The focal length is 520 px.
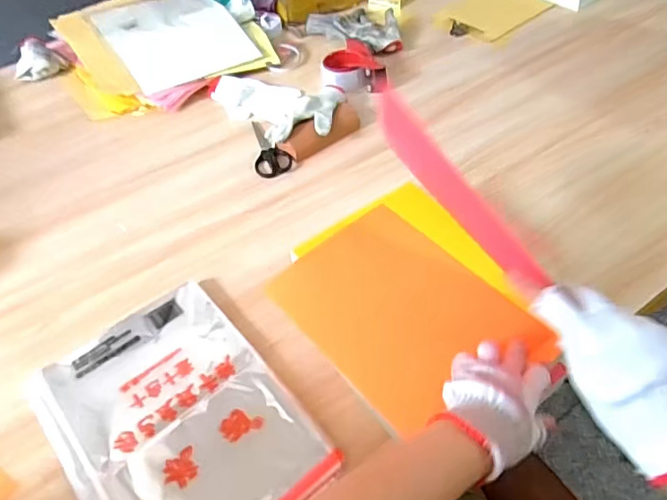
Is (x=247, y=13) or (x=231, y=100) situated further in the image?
(x=247, y=13)

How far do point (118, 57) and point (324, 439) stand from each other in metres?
0.907

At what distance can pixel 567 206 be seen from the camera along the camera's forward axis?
2.821ft

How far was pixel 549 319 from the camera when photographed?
394 millimetres

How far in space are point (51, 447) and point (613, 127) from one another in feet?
3.462

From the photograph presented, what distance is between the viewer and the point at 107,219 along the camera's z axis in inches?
33.76

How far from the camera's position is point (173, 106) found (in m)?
1.025

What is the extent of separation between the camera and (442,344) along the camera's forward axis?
23.71 inches

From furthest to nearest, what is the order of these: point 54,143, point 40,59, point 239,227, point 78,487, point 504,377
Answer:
point 40,59 → point 54,143 → point 239,227 → point 78,487 → point 504,377

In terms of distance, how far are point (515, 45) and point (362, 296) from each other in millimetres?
827

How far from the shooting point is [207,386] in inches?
25.51

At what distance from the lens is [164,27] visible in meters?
1.122

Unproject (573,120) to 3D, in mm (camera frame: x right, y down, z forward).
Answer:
(465, -250, 998)

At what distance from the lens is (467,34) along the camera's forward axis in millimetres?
1208

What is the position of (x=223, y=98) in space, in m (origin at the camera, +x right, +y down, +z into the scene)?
(-0.219, -0.301, 1.034)

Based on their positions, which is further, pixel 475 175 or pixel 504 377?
pixel 475 175

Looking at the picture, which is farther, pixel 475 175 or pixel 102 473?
pixel 475 175

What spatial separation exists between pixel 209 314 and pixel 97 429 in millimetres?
190

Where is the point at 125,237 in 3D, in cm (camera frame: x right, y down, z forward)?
(-33.0, -1.9, 82.6)

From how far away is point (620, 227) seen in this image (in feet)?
2.695

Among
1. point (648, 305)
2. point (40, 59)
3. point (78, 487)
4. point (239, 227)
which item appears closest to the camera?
point (78, 487)

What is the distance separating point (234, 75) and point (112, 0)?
448mm

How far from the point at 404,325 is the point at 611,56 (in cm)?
87.6
